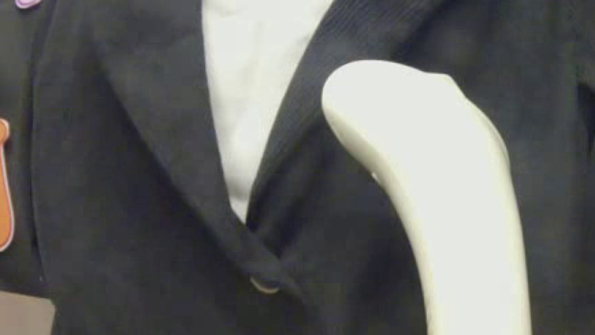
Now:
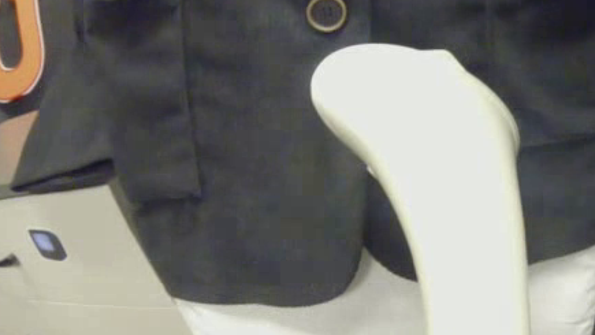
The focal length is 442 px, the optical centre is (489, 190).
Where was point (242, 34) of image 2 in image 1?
out of view
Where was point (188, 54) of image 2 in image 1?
out of view
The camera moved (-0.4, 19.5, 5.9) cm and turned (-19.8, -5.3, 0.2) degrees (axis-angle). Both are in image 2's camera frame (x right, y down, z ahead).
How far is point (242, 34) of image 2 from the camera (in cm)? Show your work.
Same point in image 1: out of view, so can't triangulate
Depth by eye: about 19.7 cm
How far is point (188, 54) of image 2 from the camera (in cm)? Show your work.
Same point in image 1: out of view, so can't triangulate
Depth by eye: about 19.1 cm
